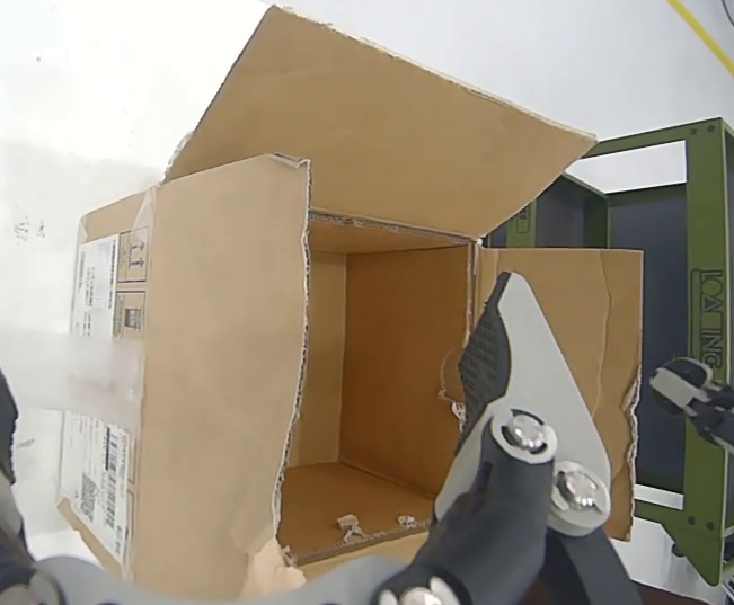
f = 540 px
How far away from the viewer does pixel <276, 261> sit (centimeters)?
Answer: 21.8 centimeters
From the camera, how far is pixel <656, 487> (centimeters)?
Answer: 126.6 centimeters
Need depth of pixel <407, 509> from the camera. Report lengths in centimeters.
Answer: 48.2 centimeters
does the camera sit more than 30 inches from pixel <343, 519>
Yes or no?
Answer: no
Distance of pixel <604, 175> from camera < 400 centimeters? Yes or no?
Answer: yes
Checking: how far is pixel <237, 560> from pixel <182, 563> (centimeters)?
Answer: 3.6 centimeters
